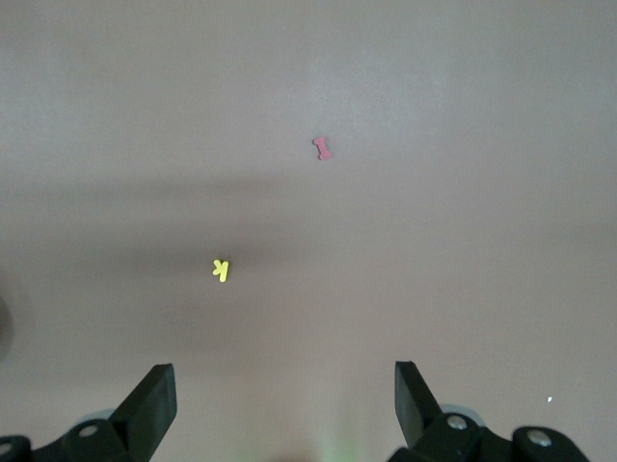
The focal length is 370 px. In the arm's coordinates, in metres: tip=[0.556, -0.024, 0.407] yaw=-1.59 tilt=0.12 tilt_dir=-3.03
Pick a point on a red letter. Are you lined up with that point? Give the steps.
Red letter: at (323, 148)
Spot straight below the gripper: (296, 207)
Error right in the picture ≈ 0.042 m
Error up in the picture ≈ 0.087 m
Picture right, in the arm's axes = (cos(yaw), sin(yaw)) = (cos(-1.59), sin(-1.59)) = (-0.019, -1.000)
Picture up, in the arm's axes = (-sin(yaw), cos(yaw)) = (1.000, -0.019)
Move = error right * picture right + error up * picture up = 0.042 * (-0.019, -1.000) + 0.087 * (1.000, -0.019) = (0.086, -0.044) m
Target = tip + move = (0.556, -0.024) + (0.086, -0.044) = (0.642, -0.068) m
Distance to move = sqrt(0.086^2 + (-0.044)^2) = 0.097 m
Lined up (within 0.02 m)? 0.097 >= 0.02, so no
